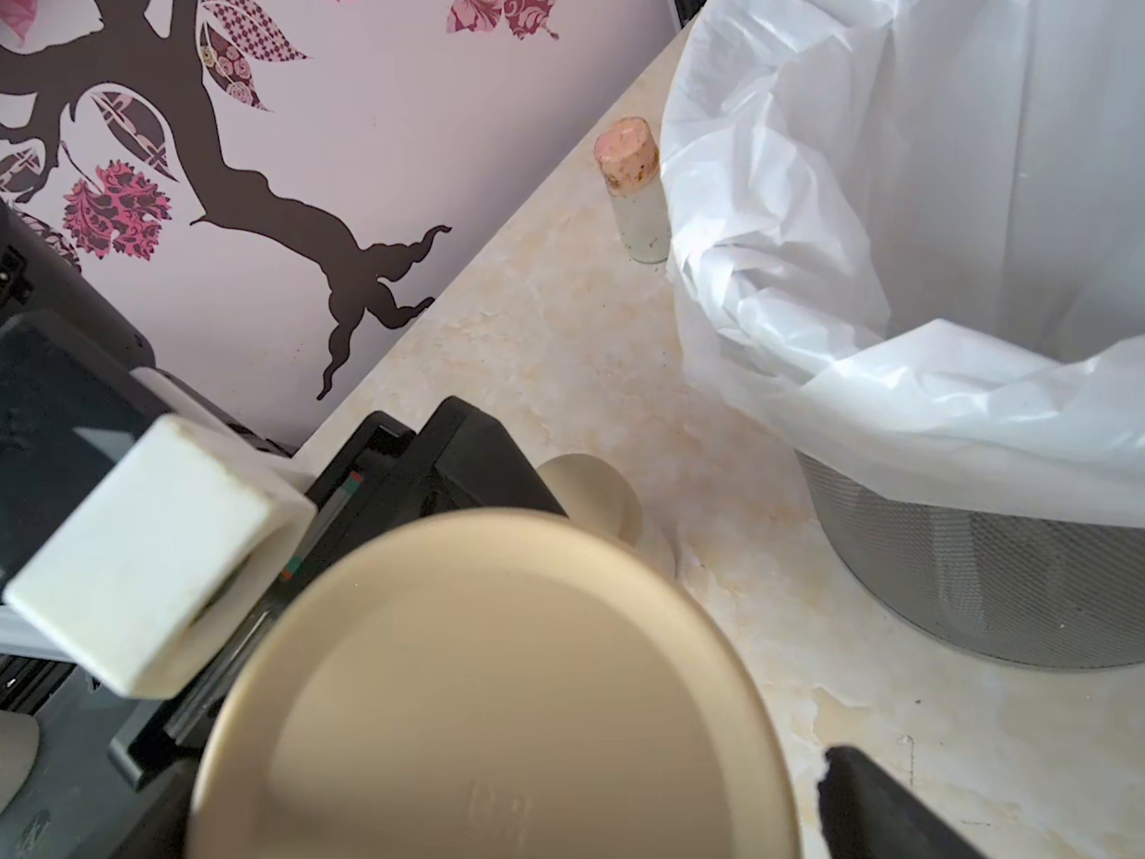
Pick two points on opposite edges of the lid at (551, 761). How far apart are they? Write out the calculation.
Real span: about 7.9 cm
Edges: (203, 761), (782, 761)
Span in pixels = 782 - 203 = 579 px
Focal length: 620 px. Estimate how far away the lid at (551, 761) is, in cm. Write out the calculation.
Distance = focal length * real span / span in pixels = 620 * 7.9 / 579 = 8.5 cm
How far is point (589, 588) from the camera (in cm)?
9.3
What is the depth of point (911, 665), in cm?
36.0
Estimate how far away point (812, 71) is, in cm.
21.8
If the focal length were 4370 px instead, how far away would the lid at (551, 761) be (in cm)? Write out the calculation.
Distance = focal length * real span / span in pixels = 4370 * 7.9 / 579 = 59.6 cm
